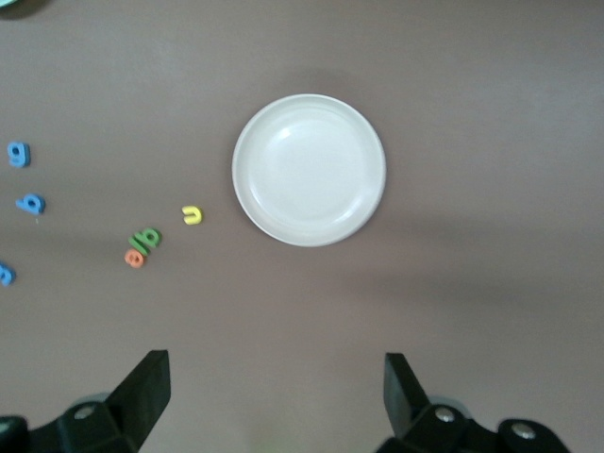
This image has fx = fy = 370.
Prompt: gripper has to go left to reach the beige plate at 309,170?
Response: no

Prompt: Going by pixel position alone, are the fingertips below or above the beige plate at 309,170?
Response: below

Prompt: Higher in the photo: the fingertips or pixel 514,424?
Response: the fingertips

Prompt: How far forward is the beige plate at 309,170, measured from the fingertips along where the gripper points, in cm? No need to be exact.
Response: 35

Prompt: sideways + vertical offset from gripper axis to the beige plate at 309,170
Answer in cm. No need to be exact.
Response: right: 2, up: 10

